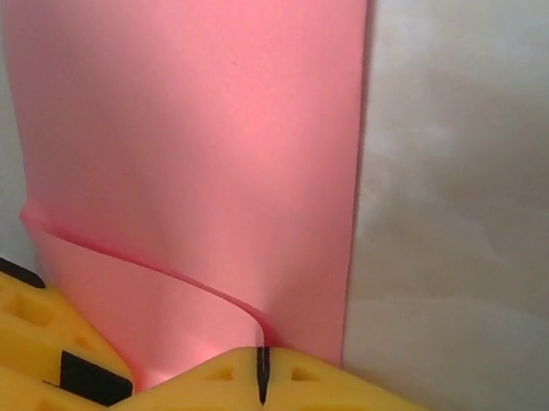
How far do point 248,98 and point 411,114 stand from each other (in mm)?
28

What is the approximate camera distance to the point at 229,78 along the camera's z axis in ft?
0.28

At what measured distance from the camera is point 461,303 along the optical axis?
0.07 m

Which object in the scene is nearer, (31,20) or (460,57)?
(460,57)

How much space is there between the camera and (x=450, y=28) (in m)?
0.06

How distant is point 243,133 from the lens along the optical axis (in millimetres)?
86

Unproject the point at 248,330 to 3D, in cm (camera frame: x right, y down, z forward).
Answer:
(-0.5, 2.4, 9.6)

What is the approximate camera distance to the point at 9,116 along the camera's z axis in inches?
5.21

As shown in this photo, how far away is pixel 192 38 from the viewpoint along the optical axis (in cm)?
8.7

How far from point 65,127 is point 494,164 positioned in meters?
0.10

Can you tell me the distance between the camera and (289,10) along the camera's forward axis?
0.245ft

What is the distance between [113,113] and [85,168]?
0.02 metres

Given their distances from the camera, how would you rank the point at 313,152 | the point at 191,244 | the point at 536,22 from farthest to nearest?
1. the point at 191,244
2. the point at 313,152
3. the point at 536,22

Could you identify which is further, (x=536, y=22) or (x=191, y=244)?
(x=191, y=244)

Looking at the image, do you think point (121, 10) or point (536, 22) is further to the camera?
point (121, 10)

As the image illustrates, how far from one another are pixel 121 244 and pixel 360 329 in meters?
0.06

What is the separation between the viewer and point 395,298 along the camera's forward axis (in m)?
0.08

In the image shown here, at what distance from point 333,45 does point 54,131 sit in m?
0.08

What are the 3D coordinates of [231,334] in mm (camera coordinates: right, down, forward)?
(-8, 25, 99)

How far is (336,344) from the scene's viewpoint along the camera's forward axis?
3.40 inches

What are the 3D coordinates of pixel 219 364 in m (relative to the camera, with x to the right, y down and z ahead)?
(-0.009, 0.026, 0.083)

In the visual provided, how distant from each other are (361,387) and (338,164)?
3.4cm

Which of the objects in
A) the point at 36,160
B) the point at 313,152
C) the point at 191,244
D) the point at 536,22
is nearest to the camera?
the point at 536,22
